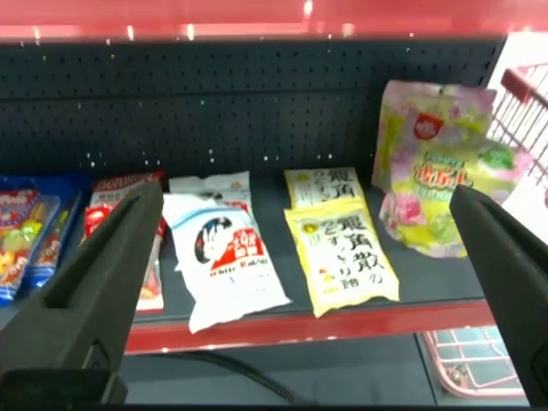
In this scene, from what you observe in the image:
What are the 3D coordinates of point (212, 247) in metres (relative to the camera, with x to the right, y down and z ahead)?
(-0.083, 0.058, 0.519)

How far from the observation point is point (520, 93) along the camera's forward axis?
0.540 metres

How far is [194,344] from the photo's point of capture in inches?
19.63

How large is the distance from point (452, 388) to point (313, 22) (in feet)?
2.681

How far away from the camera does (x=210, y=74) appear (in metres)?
0.557

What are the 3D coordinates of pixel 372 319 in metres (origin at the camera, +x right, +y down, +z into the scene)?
(0.134, 0.154, 0.505)

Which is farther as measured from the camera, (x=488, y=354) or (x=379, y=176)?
(x=488, y=354)

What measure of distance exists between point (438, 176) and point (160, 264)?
15.92 inches

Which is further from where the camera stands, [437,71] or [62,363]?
[437,71]

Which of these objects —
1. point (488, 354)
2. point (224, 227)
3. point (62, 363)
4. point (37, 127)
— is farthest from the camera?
point (488, 354)

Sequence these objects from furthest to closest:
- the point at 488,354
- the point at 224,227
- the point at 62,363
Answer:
the point at 488,354 > the point at 224,227 > the point at 62,363

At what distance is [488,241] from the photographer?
0.104 metres

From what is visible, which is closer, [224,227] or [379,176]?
[224,227]

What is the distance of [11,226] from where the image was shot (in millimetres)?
566

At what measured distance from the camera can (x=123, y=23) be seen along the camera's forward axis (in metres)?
0.223

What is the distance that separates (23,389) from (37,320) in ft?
0.055

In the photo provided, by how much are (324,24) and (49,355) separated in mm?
219

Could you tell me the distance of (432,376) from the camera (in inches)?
31.19

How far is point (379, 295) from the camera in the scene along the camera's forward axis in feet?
1.643

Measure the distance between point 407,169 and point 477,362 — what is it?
0.566 m

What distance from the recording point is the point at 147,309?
49.9 cm

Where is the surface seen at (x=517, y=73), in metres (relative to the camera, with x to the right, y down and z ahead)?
(0.356, -0.192, 0.547)

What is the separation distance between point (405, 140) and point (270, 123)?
0.710ft
